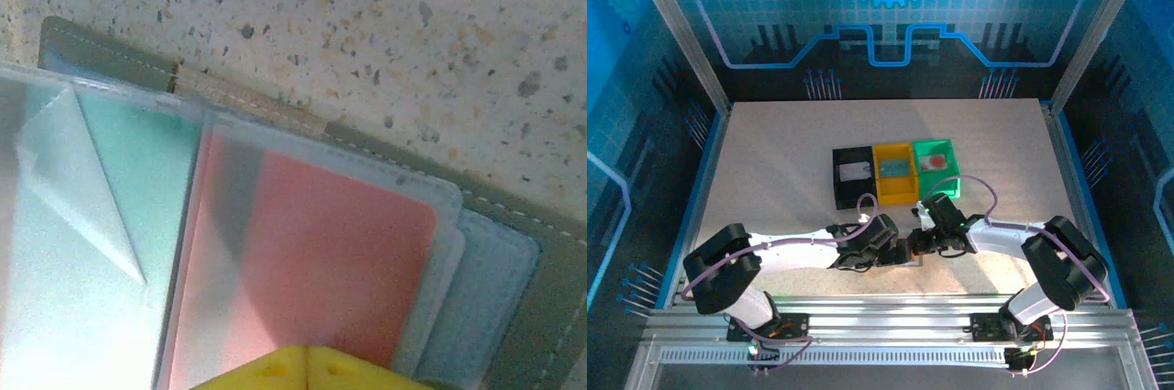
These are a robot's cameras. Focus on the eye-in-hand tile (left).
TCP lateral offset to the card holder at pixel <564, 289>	4 centimetres right.
